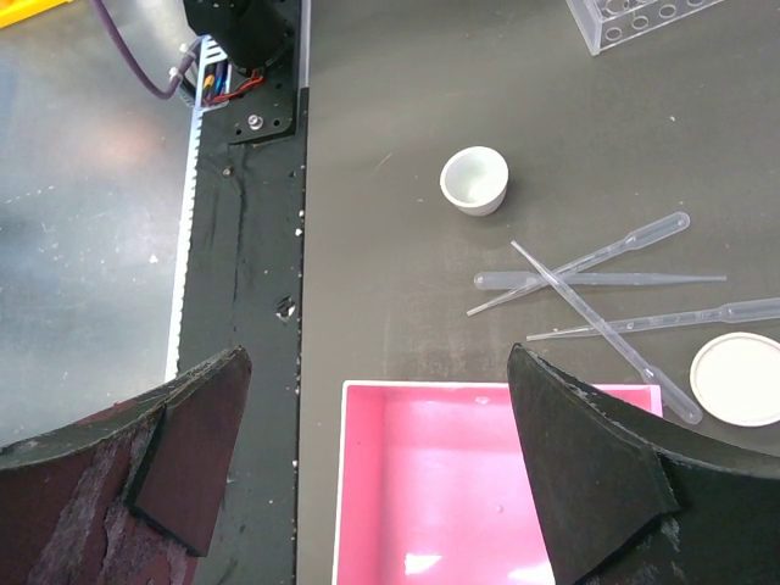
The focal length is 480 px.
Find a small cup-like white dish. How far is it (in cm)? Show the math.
Location: (474, 179)
Endpoints: (460, 209), (491, 148)
Size in the image = √((491 − 460)² + (209 − 148)²) = 68 px
Physical size ≈ 4.8 cm
Distance = focal length × physical size / size in the image = 480 × 4.8 / 68 = 33.9 cm
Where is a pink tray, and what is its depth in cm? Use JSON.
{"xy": [488, 488], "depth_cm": 30.7}
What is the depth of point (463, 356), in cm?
33.7
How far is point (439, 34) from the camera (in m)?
0.410
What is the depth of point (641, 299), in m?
0.308
